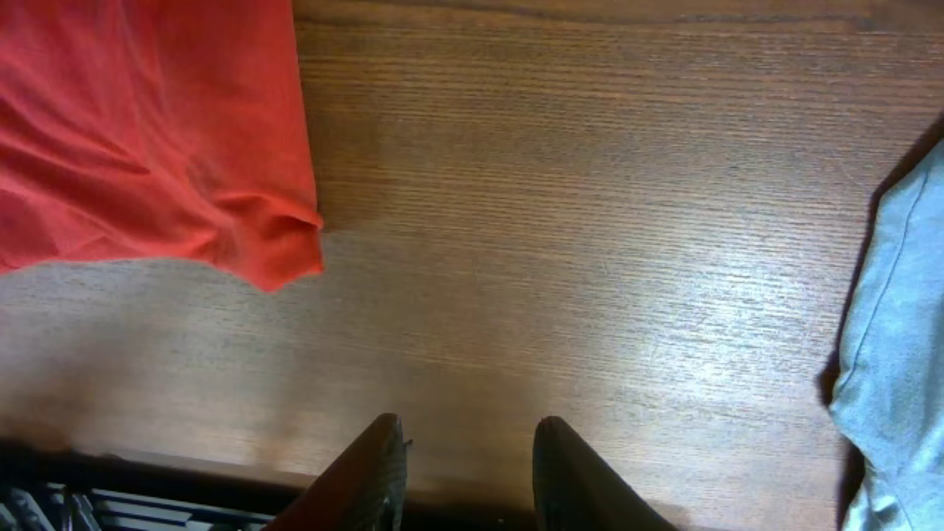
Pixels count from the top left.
In the image from the wrist camera, what shift lines the gripper up on the red garment at (155, 160)? Answer in a sentence.
Slide 15.3 centimeters left and 2.2 centimeters up.
Left or right of the claw is the cloth at (887, 407)? Tell me briefly.
Hmm, right.
How far in front of the tool tip does the cloth at (887, 407) sit along the gripper's pointing direction, ignoring sideways offset? Tell me briefly.
11.0 centimeters forward.
Given the gripper's current pointing direction, how far ahead of the fingertips is the red garment at (155, 160)? Tell me briefly.
About 15.8 centimeters.
